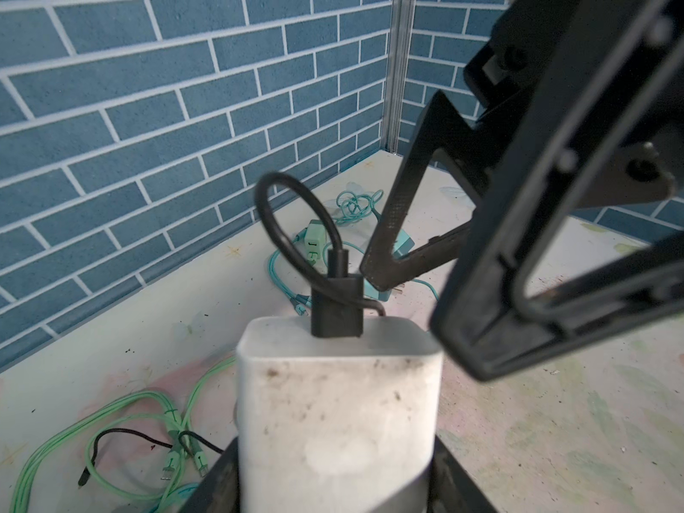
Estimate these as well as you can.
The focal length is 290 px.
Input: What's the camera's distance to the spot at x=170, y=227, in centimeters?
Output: The spot at x=170, y=227 appears at a camera distance of 45.2 centimeters.
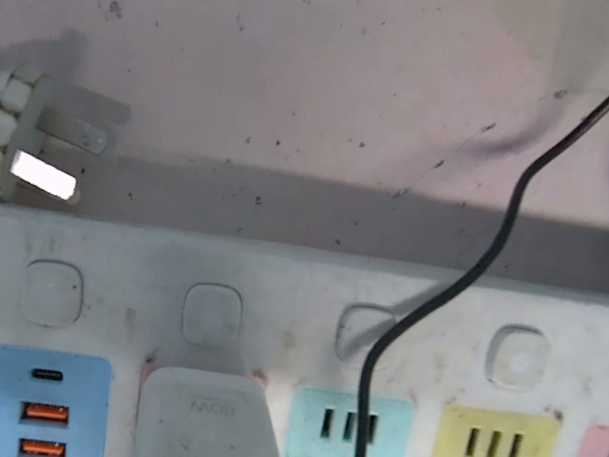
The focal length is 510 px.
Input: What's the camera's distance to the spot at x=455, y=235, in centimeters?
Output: The spot at x=455, y=235 appears at a camera distance of 17.6 centimeters.
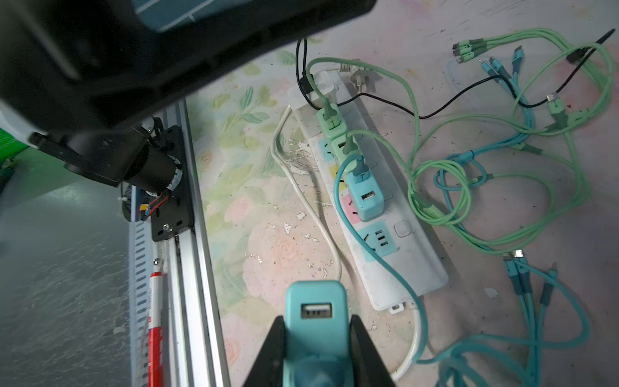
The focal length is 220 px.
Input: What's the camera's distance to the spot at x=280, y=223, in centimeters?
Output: The spot at x=280, y=223 appears at a camera distance of 30.3 centimeters.
